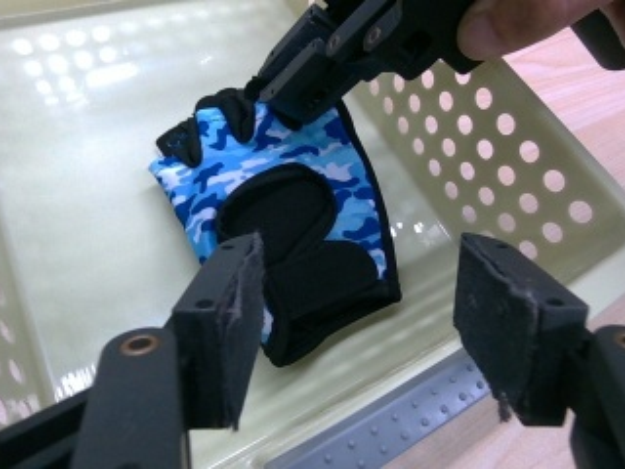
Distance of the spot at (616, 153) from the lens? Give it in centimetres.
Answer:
27.0 centimetres
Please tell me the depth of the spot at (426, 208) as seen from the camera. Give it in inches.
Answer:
8.9 inches
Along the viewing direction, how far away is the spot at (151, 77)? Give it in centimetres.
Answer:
24.1 centimetres
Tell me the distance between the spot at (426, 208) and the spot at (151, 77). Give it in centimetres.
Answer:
17.0 centimetres
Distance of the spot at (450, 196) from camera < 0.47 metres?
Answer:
yes
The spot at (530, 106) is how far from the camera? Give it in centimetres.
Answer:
16.3 centimetres
